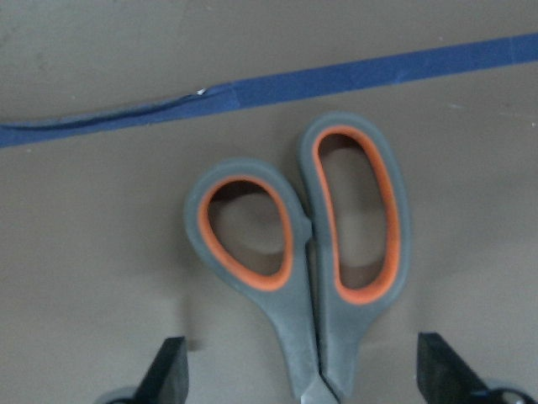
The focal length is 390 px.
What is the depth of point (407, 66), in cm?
14.0
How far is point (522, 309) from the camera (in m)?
0.155
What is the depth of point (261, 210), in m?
0.144
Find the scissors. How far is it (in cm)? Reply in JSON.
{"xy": [320, 348], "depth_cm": 14.6}
